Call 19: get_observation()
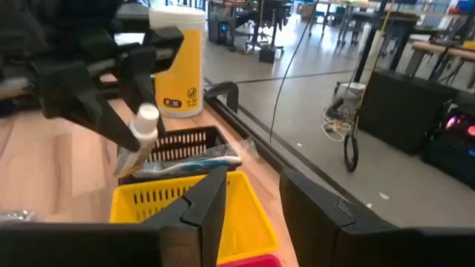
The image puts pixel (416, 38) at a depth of 255.4 centimeters.
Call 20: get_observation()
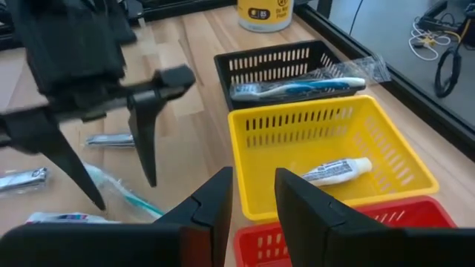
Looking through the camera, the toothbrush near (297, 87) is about 29.0 centimeters away.
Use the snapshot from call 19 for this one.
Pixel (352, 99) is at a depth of 284.1 centimeters.
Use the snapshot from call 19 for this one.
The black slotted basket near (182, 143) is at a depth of 39.8 centimeters.
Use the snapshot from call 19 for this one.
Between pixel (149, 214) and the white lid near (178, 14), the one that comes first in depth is pixel (149, 214).
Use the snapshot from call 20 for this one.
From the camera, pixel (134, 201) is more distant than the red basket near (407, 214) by 5.7 centimeters.
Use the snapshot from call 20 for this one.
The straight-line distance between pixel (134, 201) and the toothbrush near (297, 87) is 22.1 centimeters.
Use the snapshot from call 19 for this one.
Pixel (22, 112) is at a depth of 48.9 centimeters.
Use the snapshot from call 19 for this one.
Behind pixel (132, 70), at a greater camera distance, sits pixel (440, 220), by 124.2 centimeters.
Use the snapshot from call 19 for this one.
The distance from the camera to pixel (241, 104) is 263.8 centimeters.
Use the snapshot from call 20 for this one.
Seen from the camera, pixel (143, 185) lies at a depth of 25.6 centimeters.
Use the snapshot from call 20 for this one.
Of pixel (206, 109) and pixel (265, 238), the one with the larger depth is pixel (206, 109).
